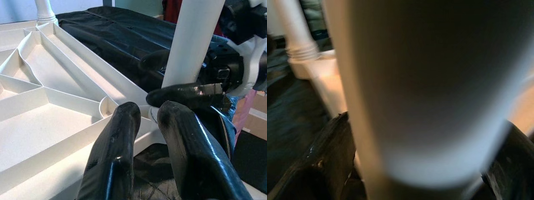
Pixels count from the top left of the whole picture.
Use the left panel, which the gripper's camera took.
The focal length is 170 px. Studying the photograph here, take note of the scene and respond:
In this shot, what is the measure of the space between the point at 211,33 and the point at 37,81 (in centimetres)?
25.3

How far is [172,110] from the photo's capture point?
0.08 metres

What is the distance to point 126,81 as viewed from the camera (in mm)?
266

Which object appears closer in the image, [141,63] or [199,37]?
[199,37]

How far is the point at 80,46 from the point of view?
0.36m

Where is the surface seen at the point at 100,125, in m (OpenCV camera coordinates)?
(-0.036, 0.027, 0.178)

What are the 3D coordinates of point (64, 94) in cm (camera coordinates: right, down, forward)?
(-9.1, -0.7, 22.2)

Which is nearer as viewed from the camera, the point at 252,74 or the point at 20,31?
the point at 252,74

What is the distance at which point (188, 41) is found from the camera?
0.15 metres

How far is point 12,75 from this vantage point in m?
0.28

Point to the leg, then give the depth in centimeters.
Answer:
(192, 41), 14.8 centimeters

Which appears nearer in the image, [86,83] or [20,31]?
[86,83]

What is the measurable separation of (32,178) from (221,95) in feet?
0.64

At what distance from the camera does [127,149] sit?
2.42 inches

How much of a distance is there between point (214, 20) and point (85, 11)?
2.247 feet

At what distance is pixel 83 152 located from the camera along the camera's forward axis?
0.571ft

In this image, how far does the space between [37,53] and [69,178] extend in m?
0.31

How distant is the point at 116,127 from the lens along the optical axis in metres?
0.07
